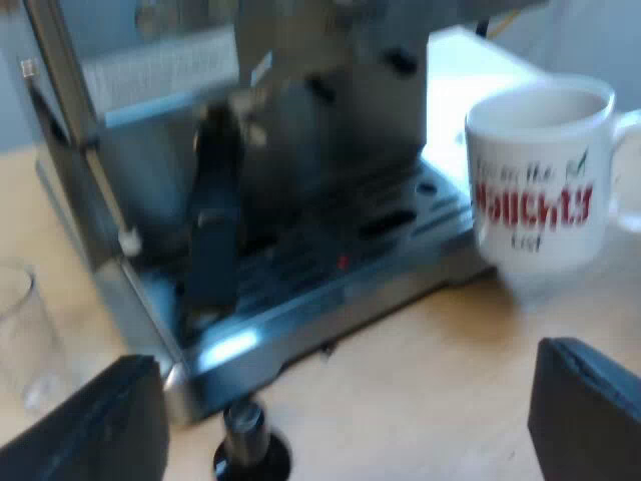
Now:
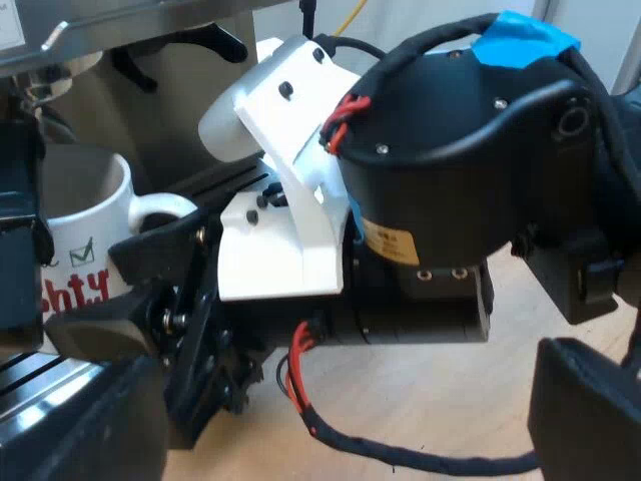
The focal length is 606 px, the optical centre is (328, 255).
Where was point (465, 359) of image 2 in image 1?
hidden
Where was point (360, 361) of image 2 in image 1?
[490, 354]
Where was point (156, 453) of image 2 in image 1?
on the gripper
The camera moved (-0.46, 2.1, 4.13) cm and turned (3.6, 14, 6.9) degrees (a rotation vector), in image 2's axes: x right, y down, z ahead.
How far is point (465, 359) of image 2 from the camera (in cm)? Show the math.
Match in image 1: hidden, so can't triangulate
Depth ~ 44.5 cm
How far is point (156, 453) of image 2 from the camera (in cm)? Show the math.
Match in image 1: it moves with the camera, so can't triangulate
Depth ~ 11.4 cm
